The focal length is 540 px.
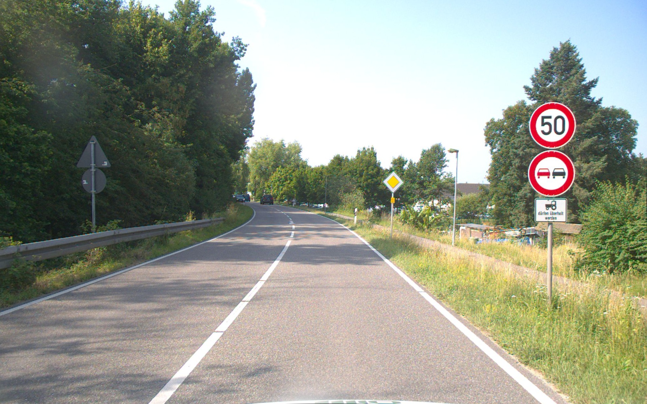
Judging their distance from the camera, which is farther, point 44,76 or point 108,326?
point 44,76

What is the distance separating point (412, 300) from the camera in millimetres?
9045

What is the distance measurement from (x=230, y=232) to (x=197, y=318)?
68.1 ft

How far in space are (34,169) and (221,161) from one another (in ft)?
118

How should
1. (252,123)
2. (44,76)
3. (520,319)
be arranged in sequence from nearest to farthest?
(520,319) < (44,76) < (252,123)

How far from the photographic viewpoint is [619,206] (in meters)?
14.0

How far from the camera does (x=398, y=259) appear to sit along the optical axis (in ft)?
47.5

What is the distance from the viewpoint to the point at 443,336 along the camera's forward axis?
669 cm

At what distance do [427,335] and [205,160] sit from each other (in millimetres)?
40031

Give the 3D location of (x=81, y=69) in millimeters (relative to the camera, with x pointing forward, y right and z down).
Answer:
(23533, -10688, -5311)

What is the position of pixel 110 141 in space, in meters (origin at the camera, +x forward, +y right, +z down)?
(28.86, -11.61, -2.91)

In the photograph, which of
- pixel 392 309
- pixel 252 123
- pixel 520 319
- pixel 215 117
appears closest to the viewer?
pixel 520 319

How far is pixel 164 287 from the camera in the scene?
9.97 m

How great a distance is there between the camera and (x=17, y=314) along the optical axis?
7.43m

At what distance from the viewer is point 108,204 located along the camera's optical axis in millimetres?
27084

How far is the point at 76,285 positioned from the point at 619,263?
12.9m

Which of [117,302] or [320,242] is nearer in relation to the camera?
[117,302]

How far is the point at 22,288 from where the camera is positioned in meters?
8.51

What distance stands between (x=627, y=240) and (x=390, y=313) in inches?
364

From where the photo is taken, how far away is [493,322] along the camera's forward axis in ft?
22.6

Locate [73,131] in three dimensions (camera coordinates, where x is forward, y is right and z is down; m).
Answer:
(24.74, -11.61, -2.91)

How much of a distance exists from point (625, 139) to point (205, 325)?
215ft

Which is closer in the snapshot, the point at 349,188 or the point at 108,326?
the point at 108,326
